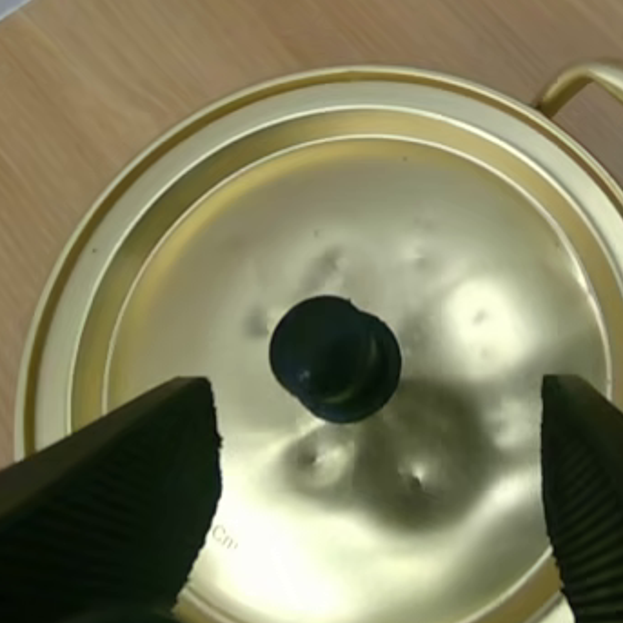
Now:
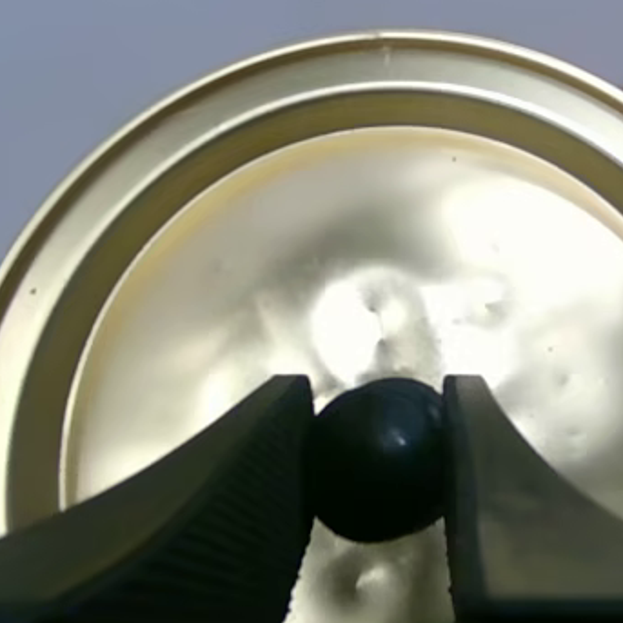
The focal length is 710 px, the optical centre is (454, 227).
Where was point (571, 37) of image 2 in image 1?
out of view
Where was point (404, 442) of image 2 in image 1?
moved
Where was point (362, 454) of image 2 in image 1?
moved
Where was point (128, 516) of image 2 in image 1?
on the gripper
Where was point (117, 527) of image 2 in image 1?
on the gripper
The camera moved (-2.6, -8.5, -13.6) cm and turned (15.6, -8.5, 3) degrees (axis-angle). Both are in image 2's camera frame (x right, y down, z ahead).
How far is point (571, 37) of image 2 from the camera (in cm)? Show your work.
In image 1: out of view, so can't triangulate
Depth ≈ 47.6 cm
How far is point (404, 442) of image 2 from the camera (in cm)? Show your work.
In image 1: it moved, so can't triangulate
Depth ≈ 11.5 cm
